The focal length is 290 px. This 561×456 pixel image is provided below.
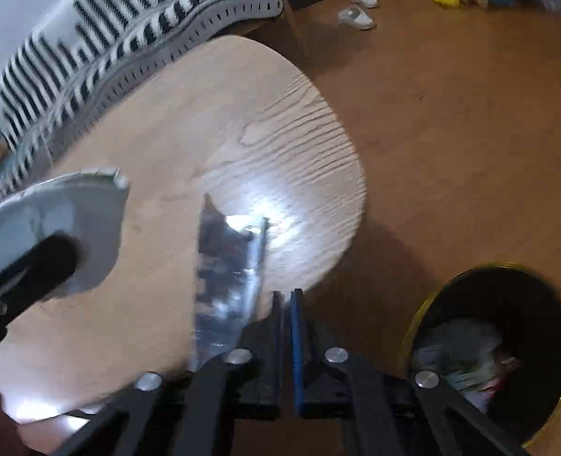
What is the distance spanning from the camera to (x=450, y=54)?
813 millimetres

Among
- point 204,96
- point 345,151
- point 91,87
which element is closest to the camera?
point 345,151

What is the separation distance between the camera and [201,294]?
7.51 inches

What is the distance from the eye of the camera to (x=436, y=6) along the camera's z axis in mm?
1025

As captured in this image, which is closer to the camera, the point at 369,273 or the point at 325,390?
the point at 325,390

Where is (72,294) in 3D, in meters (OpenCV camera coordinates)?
(-0.099, 0.031, 0.107)

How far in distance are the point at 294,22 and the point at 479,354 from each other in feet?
4.043

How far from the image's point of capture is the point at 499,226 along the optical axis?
51.4 cm

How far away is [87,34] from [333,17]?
4.318ft

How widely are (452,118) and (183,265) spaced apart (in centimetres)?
82.7

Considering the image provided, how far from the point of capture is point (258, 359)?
3.14 inches

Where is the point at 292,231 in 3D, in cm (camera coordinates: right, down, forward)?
(0.8, 0.2, 18.7)

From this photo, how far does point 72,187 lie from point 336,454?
62.3 centimetres

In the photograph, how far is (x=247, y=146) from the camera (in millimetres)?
245

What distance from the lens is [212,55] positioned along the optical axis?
0.399 m

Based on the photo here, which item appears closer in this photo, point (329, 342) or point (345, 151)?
point (329, 342)

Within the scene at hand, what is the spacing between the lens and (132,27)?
39.63 inches

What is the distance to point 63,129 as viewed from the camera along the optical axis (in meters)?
0.816

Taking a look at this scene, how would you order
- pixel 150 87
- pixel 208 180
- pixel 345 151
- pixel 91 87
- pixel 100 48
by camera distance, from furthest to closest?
pixel 100 48 → pixel 91 87 → pixel 150 87 → pixel 208 180 → pixel 345 151

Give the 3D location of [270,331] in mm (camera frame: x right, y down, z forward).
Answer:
(-4, 36, 95)

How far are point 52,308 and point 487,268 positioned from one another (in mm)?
554

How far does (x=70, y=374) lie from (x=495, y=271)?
50.8cm
